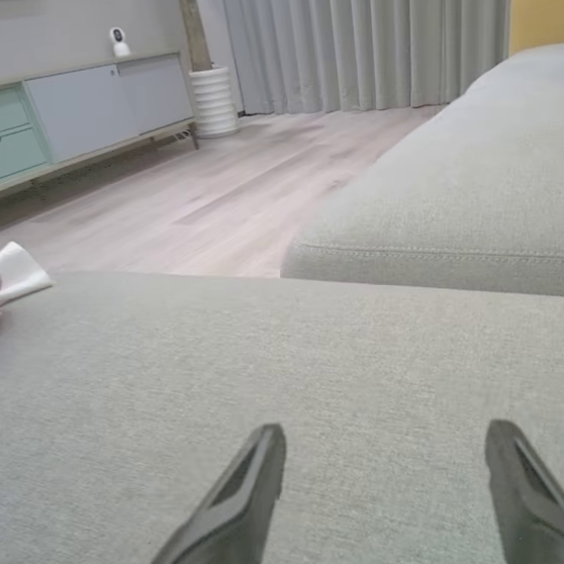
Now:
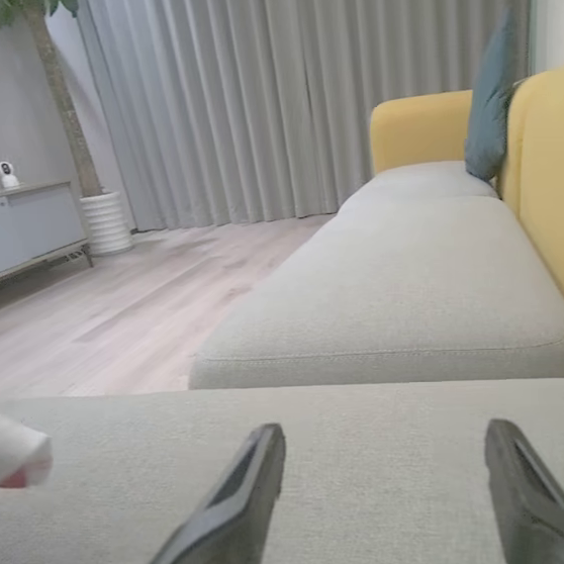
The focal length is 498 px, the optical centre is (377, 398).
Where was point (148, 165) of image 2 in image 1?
[259, 39]
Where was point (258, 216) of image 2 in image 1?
[370, 104]
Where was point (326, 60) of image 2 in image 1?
out of view
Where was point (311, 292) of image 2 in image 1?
[437, 172]
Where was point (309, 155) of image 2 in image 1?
[434, 32]
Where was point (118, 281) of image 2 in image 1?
[221, 165]
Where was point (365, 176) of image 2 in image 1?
[496, 60]
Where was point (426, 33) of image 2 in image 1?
out of view
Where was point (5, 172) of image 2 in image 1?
[117, 39]
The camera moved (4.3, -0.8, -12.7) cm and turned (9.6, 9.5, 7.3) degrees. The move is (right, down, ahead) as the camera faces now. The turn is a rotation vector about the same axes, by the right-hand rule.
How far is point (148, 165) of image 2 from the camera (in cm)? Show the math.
Match in image 1: (259, 39)
Lens distortion: too large to triangulate
Depth ~ 373.8 cm
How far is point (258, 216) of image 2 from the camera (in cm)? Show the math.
Match in image 1: (370, 104)
Lens distortion: small
Without the rotation = (370, 104) rotated by (-9.6, -9.5, -7.3) degrees = (260, 210)
Parallax in y = 210 - 216 = -6 px, too small to triangulate
Depth ~ 383.5 cm
